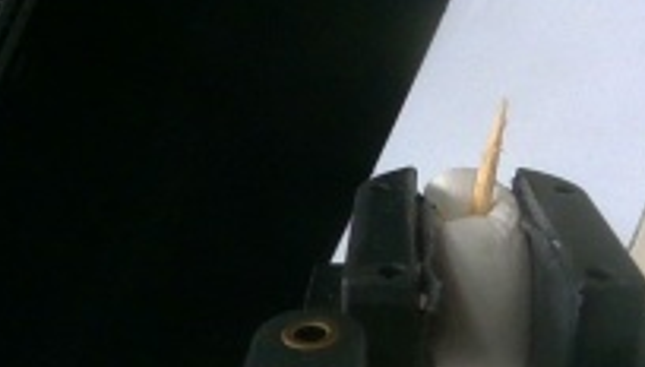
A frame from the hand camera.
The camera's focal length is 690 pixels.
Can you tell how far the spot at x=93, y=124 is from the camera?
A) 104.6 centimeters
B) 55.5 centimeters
A
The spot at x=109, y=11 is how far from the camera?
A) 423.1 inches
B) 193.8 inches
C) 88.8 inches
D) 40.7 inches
D
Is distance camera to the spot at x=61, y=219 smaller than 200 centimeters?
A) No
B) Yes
B
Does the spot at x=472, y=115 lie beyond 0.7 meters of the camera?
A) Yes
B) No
B
